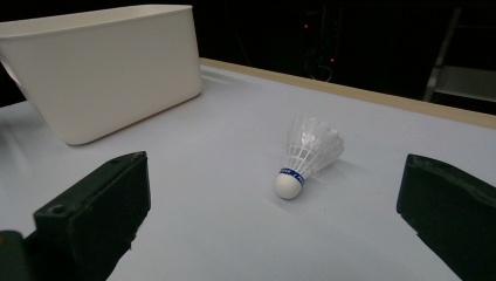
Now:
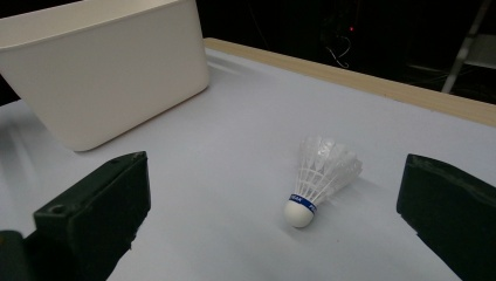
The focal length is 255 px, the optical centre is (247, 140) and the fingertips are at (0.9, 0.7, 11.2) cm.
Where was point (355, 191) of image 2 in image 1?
[338, 171]
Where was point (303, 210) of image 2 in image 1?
[292, 180]
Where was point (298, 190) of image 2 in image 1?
[287, 164]
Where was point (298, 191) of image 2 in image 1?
[287, 165]
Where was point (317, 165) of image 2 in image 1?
[304, 141]
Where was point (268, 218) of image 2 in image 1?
[259, 195]
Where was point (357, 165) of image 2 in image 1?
[339, 142]
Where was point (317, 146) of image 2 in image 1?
[303, 125]
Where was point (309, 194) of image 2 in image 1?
[297, 167]
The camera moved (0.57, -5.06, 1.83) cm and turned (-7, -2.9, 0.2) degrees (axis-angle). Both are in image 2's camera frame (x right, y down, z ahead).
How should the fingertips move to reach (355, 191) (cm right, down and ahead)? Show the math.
In image 1: (338, 171)
Lens distortion: small
With the camera's turn undone = (338, 171) rotated by (7, 2.9, -0.2) degrees = (352, 140)
Parallax in y = 140 - 191 = -51 px
Pixels from centre = 140 - 140 = 0 px
Depth = (focal length × move down - pixels from centre × move ahead) / parallax = (255 × (-5.06) - 0 × 1.83) / (-51) = (-1290.3 - 0) / (-51) = -1290.3 / (-51) = 25.3 cm
Right of the camera = (x - centre x) × depth / focal length = (355 - 247) × 25.3 / 255 = 10.7 cm
Down from the camera = (y - centre y) × depth / focal length = (191 - 140) × 25.3 / 255 = 5.1 cm
From the fingertips = (right, down, depth) - fingertips = (10.7, 5.1, 25.3) - (0.9, 0.7, 11.2) = (9.8, 4.4, 14.1) cm
Would the fingertips close on that exact spot? no
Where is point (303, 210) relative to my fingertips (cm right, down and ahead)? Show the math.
In image 1: (292, 180)
Lens distortion: small
With the camera's turn undone = (292, 180) rotated by (7, 2.9, -0.2) degrees = (305, 149)
Parallax in y = 149 - 210 = -61 px
Pixels from centre = 149 - 140 = 9 px
Depth = (focal length × move down - pixels from centre × move ahead) / parallax = (255 × (-5.06) - 9 × 1.83) / (-61) = (-1290.3 - 16.47) / (-61) = -1306.77 / (-61) = 21.4 cm
Right of the camera = (x - centre x) × depth / focal length = (303 - 247) × 21.4 / 255 = 4.7 cm
Down from the camera = (y - centre y) × depth / focal length = (210 - 140) × 21.4 / 255 = 5.9 cm
From the fingertips = (right, down, depth) - fingertips = (4.7, 5.9, 21.4) - (0.9, 0.7, 11.2) = (3.8, 5.2, 10.2) cm
Would the fingertips close on that exact spot? no
